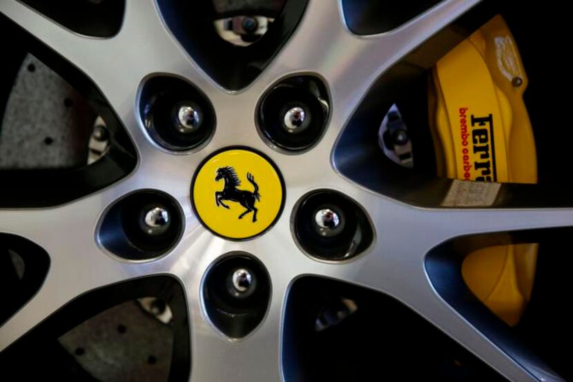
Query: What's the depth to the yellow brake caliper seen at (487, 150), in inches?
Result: 34in
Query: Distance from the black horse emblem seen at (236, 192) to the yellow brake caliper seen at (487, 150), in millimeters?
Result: 193mm
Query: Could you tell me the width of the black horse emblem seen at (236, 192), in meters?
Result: 0.03m
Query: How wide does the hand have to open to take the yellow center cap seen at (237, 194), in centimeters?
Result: 7cm
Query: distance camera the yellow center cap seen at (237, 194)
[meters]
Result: 0.85m
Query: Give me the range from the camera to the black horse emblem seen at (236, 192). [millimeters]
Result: 848mm
